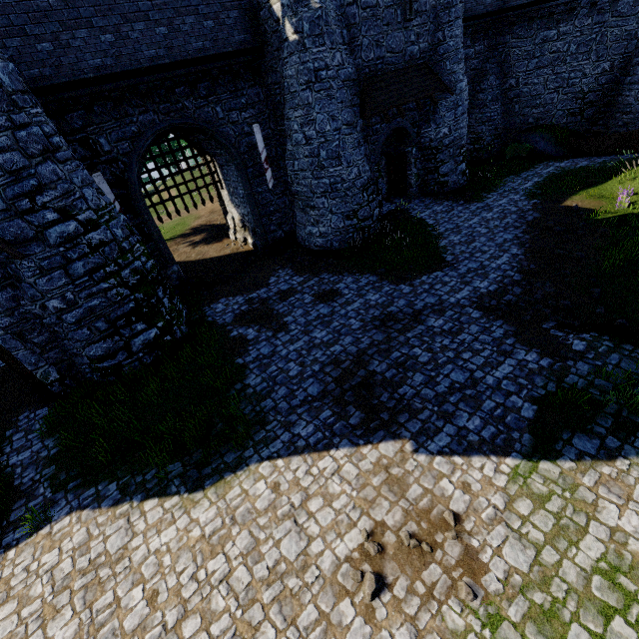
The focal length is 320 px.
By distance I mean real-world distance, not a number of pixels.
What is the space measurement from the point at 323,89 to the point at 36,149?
32.7ft

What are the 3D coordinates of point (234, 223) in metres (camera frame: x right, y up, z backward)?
(-5.24, 5.91, -19.61)

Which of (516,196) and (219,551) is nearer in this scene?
(219,551)

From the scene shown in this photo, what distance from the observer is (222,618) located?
5.42 metres

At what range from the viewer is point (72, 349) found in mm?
10820

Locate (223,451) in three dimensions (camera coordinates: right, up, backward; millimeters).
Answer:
(-2509, -3445, -8320)

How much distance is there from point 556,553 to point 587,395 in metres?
3.33

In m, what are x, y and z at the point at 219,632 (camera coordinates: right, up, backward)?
(-1.66, -5.19, -5.29)

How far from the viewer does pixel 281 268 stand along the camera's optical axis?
15867mm

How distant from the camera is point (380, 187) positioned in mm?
17250

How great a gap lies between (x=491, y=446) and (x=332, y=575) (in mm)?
4048

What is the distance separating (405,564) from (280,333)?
7799mm

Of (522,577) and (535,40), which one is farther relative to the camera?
(535,40)

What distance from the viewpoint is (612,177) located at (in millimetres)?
15961

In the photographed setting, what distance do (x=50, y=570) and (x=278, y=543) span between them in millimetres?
4866

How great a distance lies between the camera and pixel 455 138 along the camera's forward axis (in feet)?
60.4

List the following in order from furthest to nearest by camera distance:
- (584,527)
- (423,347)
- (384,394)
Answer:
(423,347) → (384,394) → (584,527)

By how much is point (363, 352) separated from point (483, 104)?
71.3ft

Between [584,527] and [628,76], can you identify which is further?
[628,76]

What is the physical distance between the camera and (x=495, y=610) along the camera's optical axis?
16.1 feet

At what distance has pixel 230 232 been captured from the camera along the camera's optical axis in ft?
66.8

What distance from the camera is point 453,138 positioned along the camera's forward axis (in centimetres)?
1831

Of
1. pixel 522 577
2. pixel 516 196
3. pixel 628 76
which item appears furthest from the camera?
pixel 628 76
